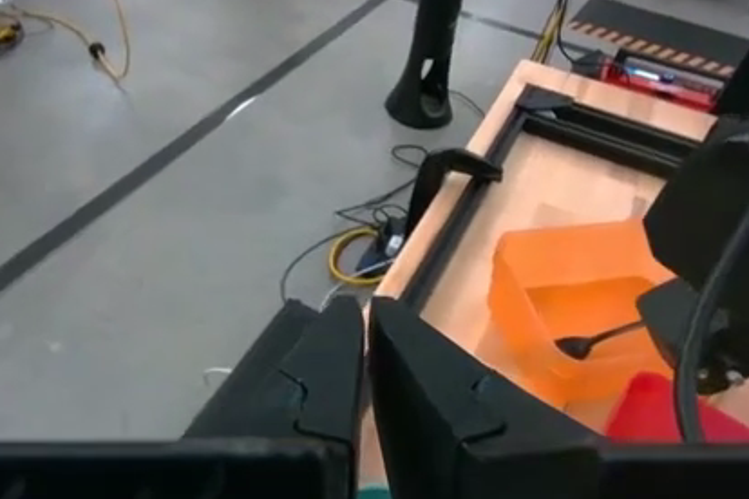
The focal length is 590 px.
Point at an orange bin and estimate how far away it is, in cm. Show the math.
Position in the image: (574, 272)
Edge pixels: (574, 227), (591, 400)
Apparent size = √((591 − 574)² + (400 − 227)²) = 174 px
Real size ≈ 14.3 cm
Depth = focal length × real size ÷ apparent size = 590 × 14.3 ÷ 174 = 48.5 cm
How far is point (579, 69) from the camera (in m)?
1.78
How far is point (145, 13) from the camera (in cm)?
272.0
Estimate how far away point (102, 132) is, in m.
2.05
